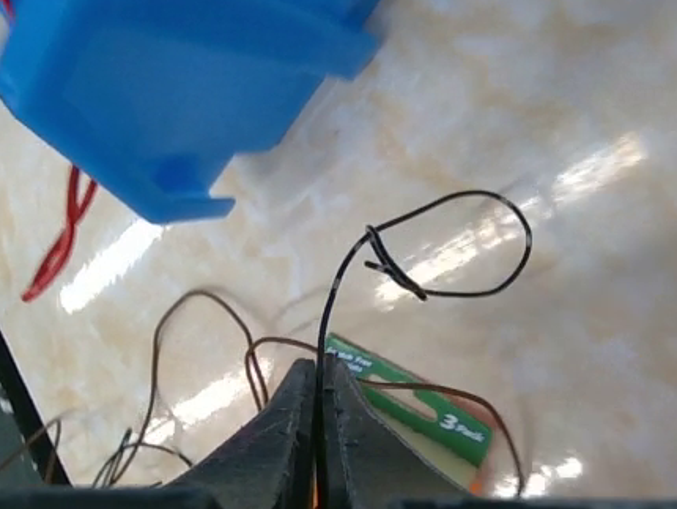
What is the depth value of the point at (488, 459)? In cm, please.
About 19.8 cm
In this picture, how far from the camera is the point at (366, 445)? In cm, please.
About 9.0 cm
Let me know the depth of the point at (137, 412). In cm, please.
About 28.1 cm
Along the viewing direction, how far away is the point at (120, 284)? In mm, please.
About 276 mm
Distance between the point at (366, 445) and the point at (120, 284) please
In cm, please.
About 21.2 cm
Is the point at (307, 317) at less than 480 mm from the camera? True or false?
True
